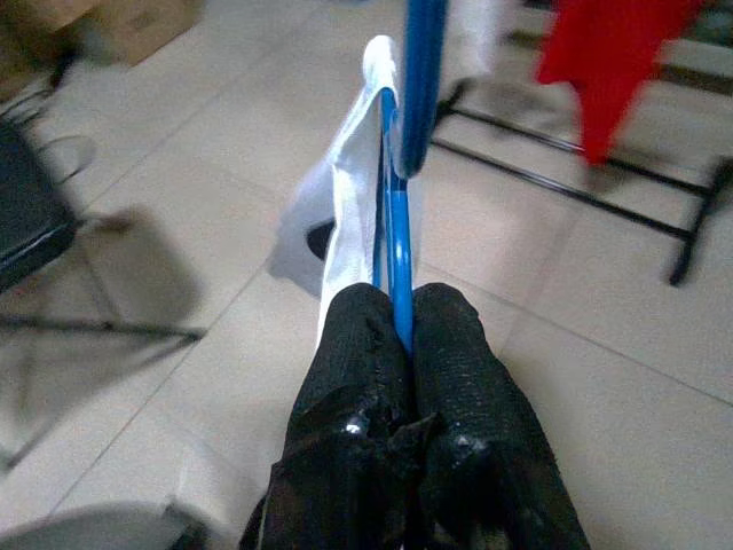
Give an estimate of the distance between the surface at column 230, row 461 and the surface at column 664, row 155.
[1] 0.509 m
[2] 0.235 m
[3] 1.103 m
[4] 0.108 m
3
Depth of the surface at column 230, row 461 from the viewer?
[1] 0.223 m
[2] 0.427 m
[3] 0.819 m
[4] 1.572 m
3
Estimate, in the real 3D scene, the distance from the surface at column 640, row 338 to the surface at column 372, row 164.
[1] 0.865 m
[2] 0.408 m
1
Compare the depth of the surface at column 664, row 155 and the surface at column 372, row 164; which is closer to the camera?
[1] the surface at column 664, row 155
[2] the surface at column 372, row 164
2
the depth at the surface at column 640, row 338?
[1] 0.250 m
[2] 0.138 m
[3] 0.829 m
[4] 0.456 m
3
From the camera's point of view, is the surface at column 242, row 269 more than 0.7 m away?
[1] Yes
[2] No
1
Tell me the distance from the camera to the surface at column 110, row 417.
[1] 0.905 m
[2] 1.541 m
1
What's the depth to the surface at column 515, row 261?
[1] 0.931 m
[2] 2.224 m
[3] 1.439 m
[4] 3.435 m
1
